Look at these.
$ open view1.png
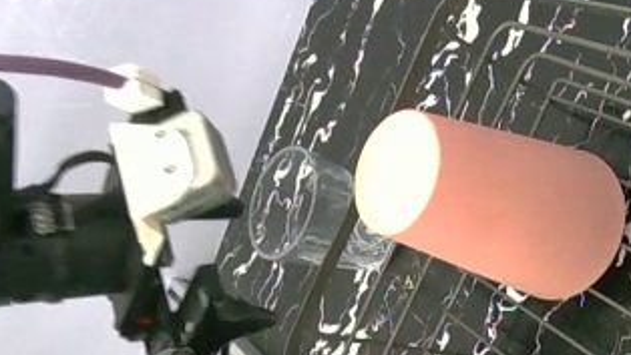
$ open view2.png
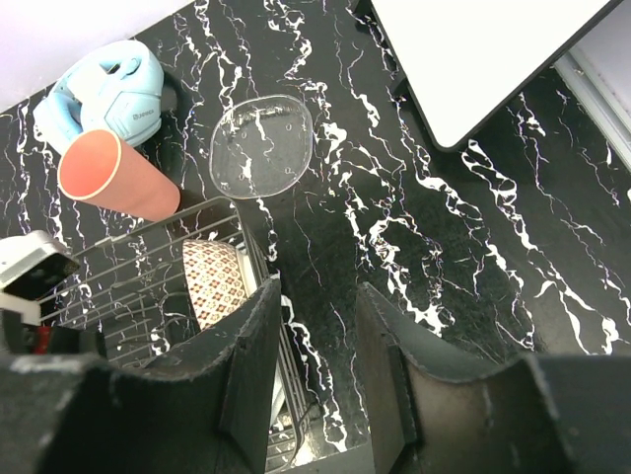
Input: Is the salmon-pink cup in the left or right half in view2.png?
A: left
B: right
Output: A
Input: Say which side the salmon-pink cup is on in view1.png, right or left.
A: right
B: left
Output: A
